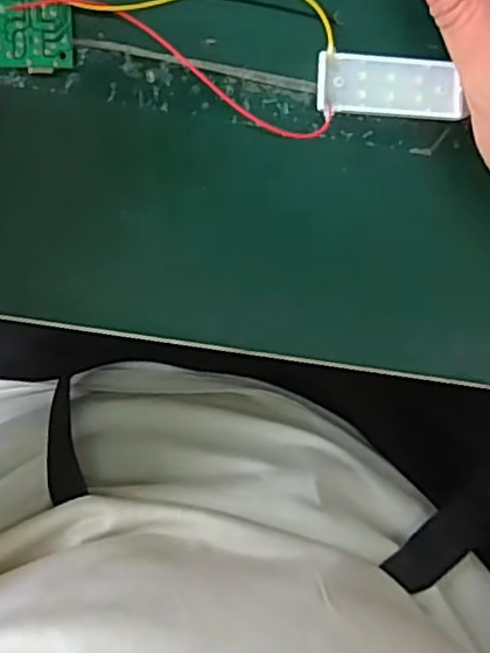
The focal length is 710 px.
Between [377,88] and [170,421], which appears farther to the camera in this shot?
[170,421]

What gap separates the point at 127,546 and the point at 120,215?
12.6 centimetres

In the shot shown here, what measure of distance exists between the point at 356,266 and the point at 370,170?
3.5 cm

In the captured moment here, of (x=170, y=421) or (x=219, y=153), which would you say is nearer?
(x=219, y=153)

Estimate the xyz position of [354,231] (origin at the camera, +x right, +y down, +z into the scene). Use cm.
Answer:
(3.9, -3.5, 25.4)

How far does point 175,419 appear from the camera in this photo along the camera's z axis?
0.331m

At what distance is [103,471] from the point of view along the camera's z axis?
30.9 cm

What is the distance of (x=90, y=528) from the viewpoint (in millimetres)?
294

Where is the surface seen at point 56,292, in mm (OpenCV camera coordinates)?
(-66, -13, 245)

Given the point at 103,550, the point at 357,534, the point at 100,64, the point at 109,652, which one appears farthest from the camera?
the point at 357,534

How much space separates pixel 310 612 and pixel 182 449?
3.24 inches

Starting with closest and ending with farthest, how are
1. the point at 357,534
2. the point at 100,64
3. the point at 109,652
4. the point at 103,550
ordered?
the point at 100,64
the point at 109,652
the point at 103,550
the point at 357,534

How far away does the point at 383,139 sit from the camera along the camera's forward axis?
24.7 cm

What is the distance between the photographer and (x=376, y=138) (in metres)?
0.246

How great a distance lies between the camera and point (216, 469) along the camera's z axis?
318 mm

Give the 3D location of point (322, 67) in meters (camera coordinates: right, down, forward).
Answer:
(0.027, -0.089, 0.229)

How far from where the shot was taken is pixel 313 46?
0.229 metres

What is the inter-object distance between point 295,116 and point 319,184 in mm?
26

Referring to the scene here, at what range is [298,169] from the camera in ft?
0.803

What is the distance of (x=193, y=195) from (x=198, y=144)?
18 mm

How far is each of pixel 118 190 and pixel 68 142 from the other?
24 millimetres

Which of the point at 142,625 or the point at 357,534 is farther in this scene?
the point at 357,534

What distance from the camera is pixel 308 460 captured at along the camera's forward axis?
1.076ft
